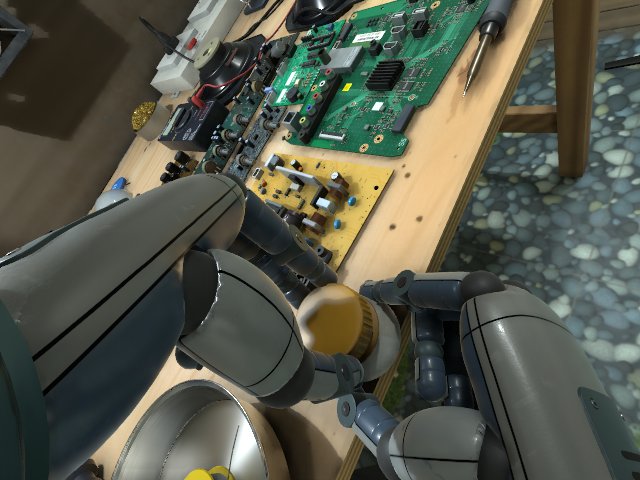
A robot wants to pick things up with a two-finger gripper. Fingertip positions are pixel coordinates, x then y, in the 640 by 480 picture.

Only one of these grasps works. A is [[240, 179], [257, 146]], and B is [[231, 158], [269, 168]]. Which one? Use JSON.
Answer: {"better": "A", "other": "blocked"}

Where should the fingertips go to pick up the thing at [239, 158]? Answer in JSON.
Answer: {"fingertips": [[242, 175], [256, 149]]}

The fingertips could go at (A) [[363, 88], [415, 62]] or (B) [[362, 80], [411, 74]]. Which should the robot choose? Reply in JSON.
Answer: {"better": "B", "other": "slips"}

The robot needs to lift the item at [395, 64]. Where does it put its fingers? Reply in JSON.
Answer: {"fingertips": [[363, 78], [409, 79]]}

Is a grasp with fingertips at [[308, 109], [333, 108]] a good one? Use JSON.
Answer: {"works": true}

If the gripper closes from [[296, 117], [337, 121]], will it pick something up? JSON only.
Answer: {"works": true}

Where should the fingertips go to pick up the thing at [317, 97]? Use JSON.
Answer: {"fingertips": [[302, 105], [343, 107]]}

